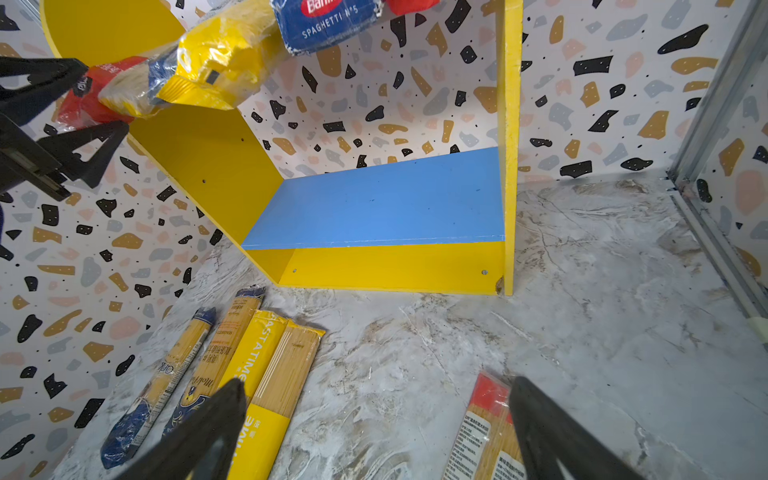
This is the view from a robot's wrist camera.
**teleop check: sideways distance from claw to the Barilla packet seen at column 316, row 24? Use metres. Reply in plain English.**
0.037 meters left, roughly.

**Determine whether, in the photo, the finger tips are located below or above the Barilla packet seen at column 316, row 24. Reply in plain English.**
The finger tips appear below the Barilla packet seen at column 316, row 24 in the photo.

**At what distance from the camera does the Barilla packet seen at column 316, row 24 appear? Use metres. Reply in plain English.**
0.172 meters or so.

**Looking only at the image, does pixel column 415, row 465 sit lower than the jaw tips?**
Yes.

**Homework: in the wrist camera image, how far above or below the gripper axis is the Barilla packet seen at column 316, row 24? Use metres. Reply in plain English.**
That's 0.124 meters up, gripper frame.

